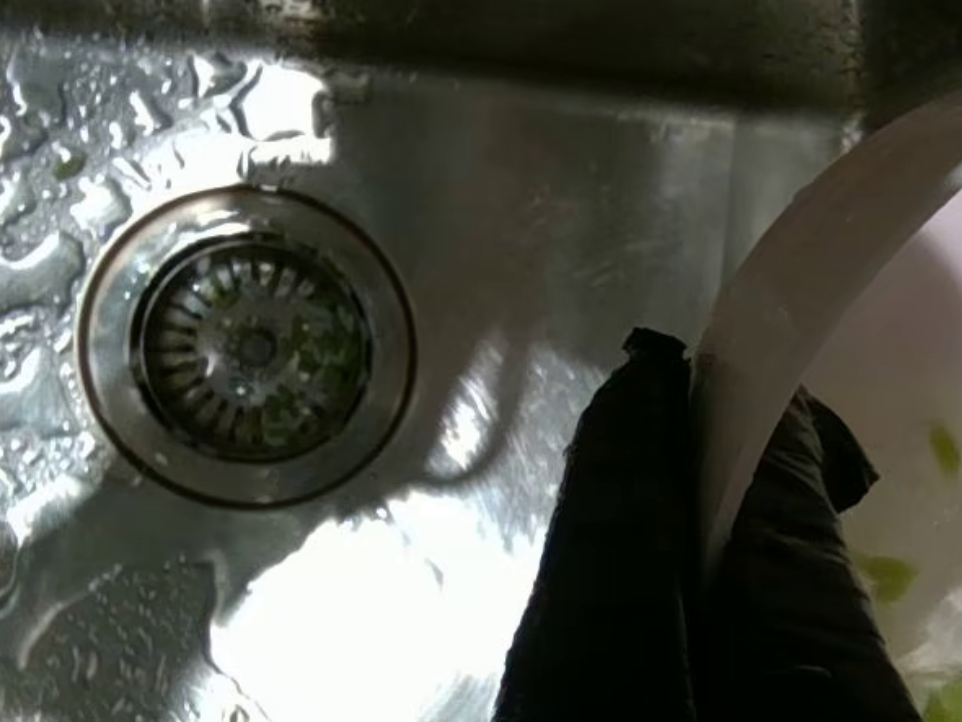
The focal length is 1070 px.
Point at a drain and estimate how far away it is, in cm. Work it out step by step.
Pixel: (242, 323)
Opposite edges: (80, 347), (411, 347)
Apparent size = 411 − 80 = 331 px
Actual size ≈ 11.7 cm
Depth = focal length × actual size ÷ apparent size = 1070 × 11.7 ÷ 331 = 37.8 cm
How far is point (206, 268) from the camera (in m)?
0.381
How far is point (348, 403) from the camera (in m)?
0.401
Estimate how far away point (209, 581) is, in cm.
39.9
